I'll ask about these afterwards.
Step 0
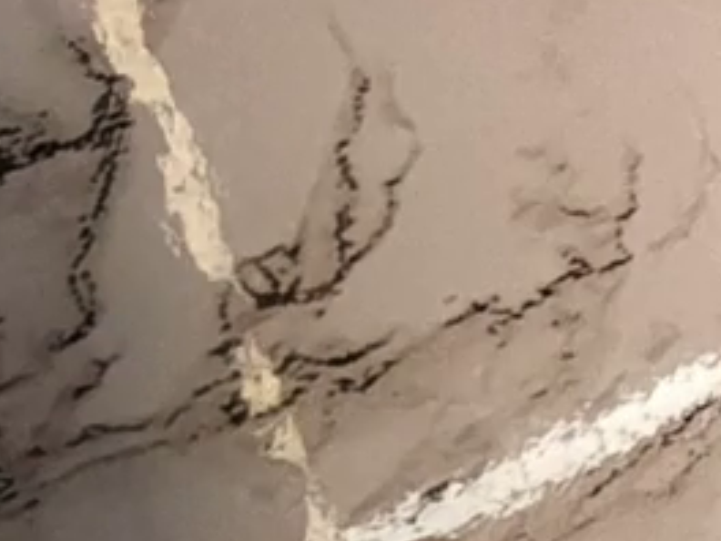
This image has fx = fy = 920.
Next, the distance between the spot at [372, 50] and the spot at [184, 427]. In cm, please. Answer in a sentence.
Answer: I'd say 4.1 cm.
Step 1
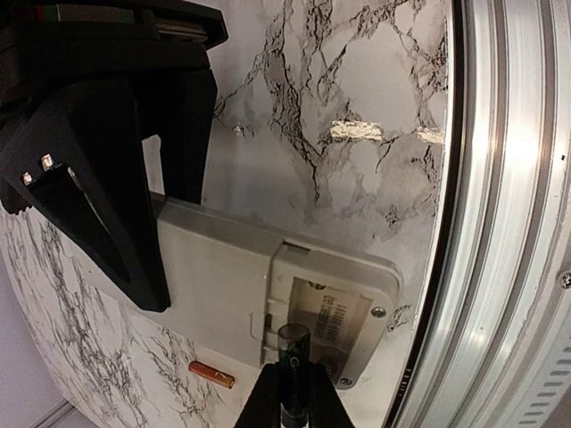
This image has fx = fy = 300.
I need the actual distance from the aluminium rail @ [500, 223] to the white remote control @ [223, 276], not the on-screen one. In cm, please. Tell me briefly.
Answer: Estimated: 13.8 cm.
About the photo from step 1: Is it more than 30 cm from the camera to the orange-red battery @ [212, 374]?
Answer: No.
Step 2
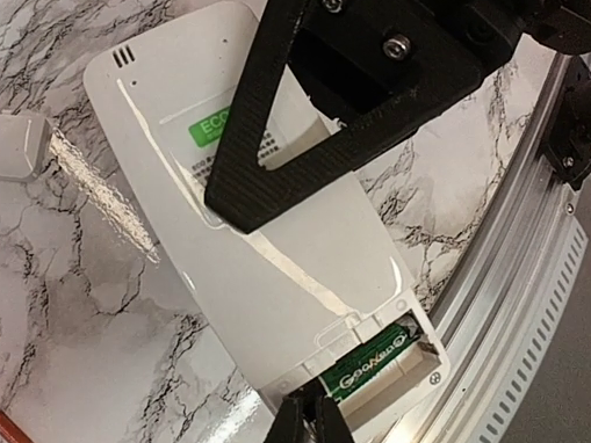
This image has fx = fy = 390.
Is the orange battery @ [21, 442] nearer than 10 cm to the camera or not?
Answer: No.
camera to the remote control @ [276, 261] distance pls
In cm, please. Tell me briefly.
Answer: 9.8 cm from the camera.
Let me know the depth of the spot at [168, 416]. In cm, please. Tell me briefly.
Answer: Around 19.3 cm.
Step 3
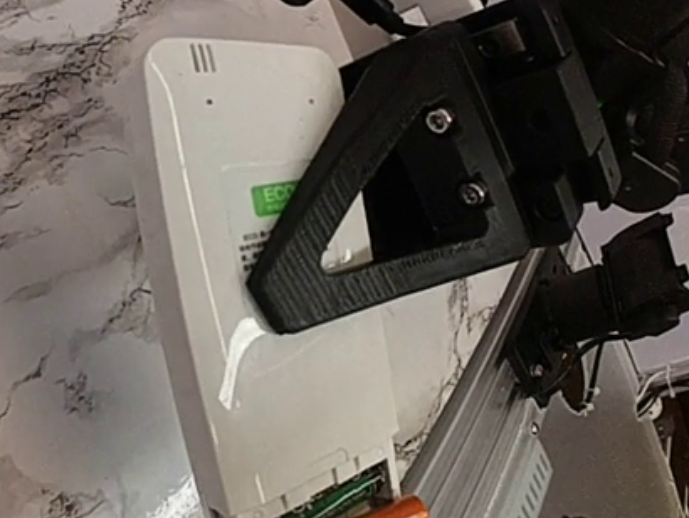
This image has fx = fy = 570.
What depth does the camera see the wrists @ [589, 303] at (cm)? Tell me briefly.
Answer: 45.1 cm.
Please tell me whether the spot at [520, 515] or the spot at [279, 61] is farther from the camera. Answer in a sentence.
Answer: The farther one is the spot at [520, 515].
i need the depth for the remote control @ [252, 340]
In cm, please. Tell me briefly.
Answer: 11.6 cm or so.
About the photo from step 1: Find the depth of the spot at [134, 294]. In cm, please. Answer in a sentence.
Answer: It's 9.5 cm away.
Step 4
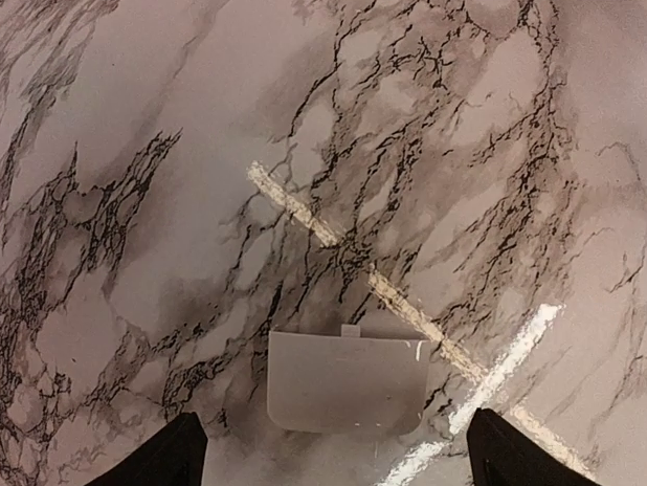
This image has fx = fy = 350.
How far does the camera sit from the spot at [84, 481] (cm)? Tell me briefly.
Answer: Around 12.3 cm.
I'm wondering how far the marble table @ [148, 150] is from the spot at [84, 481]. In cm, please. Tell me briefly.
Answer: Roughly 16.7 cm in a straight line.
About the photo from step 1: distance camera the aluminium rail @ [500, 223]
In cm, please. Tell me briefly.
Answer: About 13.1 cm.
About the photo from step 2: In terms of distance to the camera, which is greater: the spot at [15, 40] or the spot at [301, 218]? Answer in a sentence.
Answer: The spot at [15, 40] is more distant.
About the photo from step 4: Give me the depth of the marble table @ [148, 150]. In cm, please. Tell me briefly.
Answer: Close to 13.2 cm.
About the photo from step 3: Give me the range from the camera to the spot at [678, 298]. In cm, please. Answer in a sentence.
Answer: The camera is 38.5 cm from the spot at [678, 298].
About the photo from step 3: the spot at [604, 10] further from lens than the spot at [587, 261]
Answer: No.
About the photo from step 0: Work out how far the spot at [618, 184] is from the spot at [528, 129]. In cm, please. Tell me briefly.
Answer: roughly 1.2 cm
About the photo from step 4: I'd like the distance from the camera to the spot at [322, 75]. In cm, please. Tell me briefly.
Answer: Looks like 12.9 cm.
